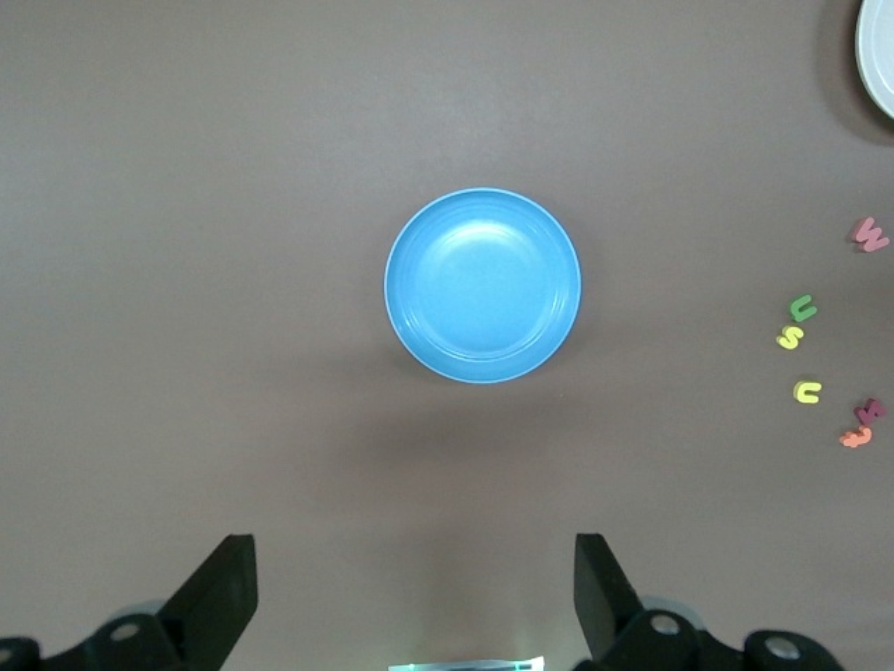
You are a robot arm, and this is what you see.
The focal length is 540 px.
lateral move to align with the blue plate at pixel 482,271 ... right: 42 mm
up-down alignment to the blue plate at pixel 482,271, tool frame ... up: 99 mm
remaining stroke from the fingertips to the blue plate at pixel 482,271 ... 407 mm
